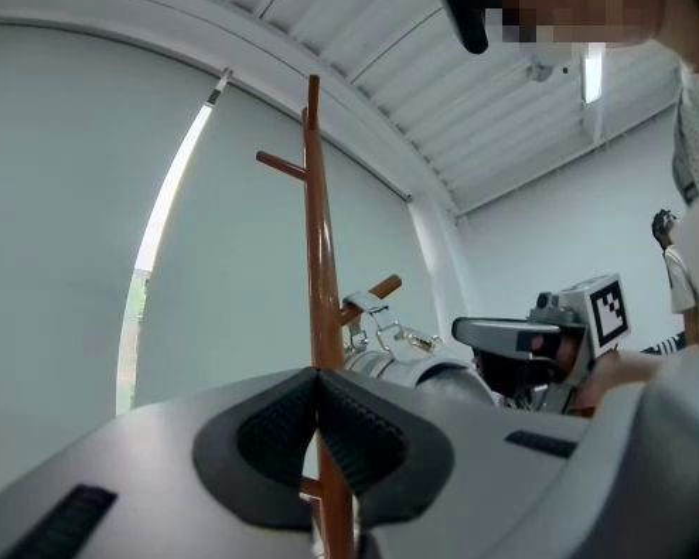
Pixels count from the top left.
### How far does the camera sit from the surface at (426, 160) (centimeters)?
194.6cm

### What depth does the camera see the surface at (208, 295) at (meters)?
0.474m

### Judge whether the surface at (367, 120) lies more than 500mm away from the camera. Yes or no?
yes

